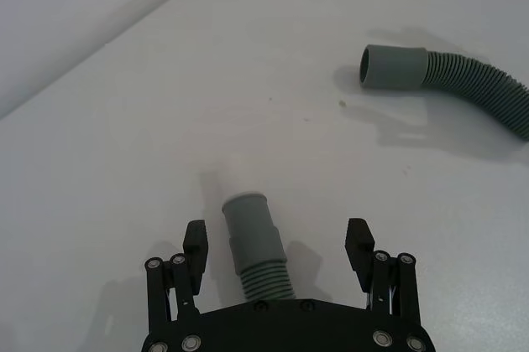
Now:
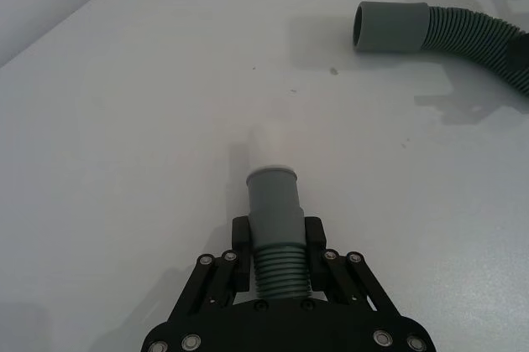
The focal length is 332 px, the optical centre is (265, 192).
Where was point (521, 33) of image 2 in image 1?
[507, 77]
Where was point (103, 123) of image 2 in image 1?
[140, 145]
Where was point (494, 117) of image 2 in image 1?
[487, 149]
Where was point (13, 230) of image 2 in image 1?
[59, 236]
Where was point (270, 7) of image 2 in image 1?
[287, 46]
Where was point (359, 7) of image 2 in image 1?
[366, 50]
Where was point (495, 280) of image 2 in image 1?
[488, 296]
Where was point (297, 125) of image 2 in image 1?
[310, 151]
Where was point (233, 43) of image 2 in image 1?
[253, 77]
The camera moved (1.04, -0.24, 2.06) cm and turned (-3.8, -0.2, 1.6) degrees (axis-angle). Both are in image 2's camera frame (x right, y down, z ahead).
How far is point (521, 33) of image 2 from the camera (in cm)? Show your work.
In image 1: (507, 77)
Lens distortion: small
Without the rotation = (507, 77) rotated by (3.8, 0.2, -1.6) degrees = (512, 44)
Shift in y = 44 − 33 = 11 px
Pixels from centre = 44 − 192 = -148 px
Depth = (focal length × move down − pixels from centre × move ahead) / shift = (332 × (-0.24) − (-148) × 2.06) / 11 = (-79.68 − (-304.88)) / 11 = 225.2 / 11 = 20.5 cm
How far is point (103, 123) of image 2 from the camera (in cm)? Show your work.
In image 1: (140, 145)
Lens distortion: small
Without the rotation = (140, 145) rotated by (3.8, 0.2, -1.6) degrees = (138, 126)
Shift in x = 138 − 103 = 35 px
Pixels from centre = 138 − 265 = -127 px
Depth = (focal length × move right − pixels from centre × move ahead) / shift = (332 × 1.04 − (-127) × 2.06) / 35 = (345.28 − (-261.62)) / 35 = 606.9 / 35 = 17.3 cm
